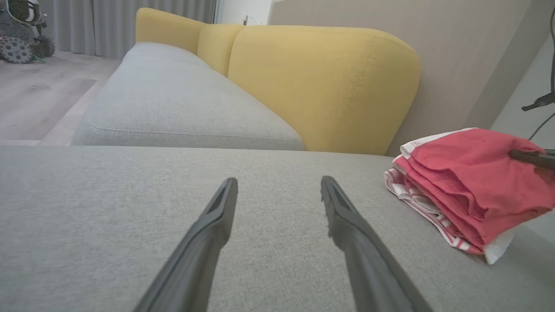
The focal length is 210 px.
Input: Guess how far point (158, 49) is from the lens. Use centimeters.
Output: 160.7 cm
Input: Tell me the distance from the camera to point (185, 85). Use centimeters.
Output: 70.8 cm
Input: Depth estimate for point (385, 196), please. Use centimeters.
Output: 31.6 cm
Input: the depth at point (87, 44)? Use centimeters.
Output: 247.7 cm
